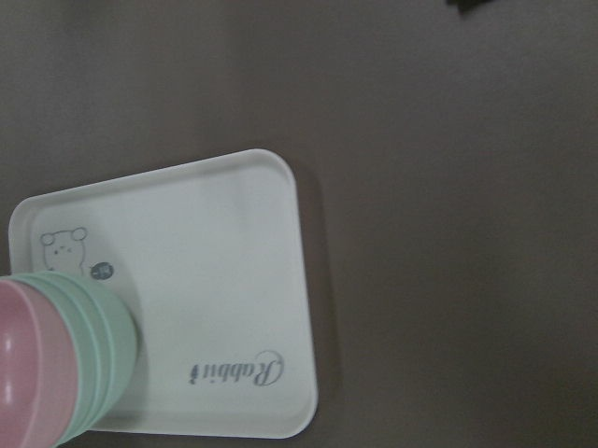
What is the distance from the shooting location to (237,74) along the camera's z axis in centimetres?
35.9

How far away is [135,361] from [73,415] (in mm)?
94

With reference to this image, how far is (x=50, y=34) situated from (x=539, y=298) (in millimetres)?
496

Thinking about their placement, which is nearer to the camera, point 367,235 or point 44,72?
point 367,235

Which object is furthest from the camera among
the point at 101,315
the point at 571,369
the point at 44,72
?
the point at 44,72

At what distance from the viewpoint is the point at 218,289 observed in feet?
1.183

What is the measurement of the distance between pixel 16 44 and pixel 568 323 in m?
0.561

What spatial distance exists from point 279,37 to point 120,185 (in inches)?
7.64

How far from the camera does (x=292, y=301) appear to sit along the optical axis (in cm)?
33.7

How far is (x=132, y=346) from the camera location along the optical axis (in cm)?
35.5

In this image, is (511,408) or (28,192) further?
(28,192)

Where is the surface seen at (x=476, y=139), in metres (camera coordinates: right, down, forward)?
(0.121, -0.057, 0.295)

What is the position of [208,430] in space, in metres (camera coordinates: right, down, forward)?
(-0.075, 0.172, 0.356)

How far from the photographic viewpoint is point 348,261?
12.79 inches

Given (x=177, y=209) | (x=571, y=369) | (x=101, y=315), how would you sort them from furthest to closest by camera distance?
(x=177, y=209) > (x=101, y=315) > (x=571, y=369)

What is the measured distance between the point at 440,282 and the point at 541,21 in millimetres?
184

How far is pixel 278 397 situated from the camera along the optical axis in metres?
0.340

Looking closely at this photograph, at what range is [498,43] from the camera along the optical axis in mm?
291

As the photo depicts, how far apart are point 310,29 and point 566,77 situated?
18.3 centimetres

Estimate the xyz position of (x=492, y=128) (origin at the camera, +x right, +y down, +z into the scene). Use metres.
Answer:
(0.130, -0.064, 0.291)

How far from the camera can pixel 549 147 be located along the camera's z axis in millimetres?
279

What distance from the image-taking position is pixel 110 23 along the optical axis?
1.333 feet

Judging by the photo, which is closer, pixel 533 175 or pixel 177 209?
pixel 533 175
